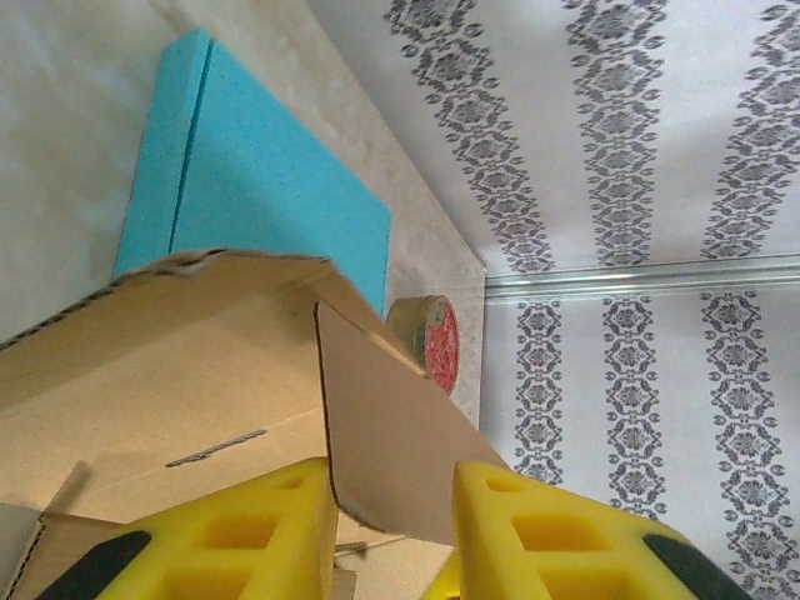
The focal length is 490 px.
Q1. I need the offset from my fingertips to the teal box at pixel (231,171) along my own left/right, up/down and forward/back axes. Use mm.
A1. The teal box at pixel (231,171) is 78mm to the left, 26mm up and 166mm forward.

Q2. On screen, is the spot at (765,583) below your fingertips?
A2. Yes.

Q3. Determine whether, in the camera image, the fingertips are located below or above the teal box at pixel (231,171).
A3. In the camera image, the fingertips are below the teal box at pixel (231,171).

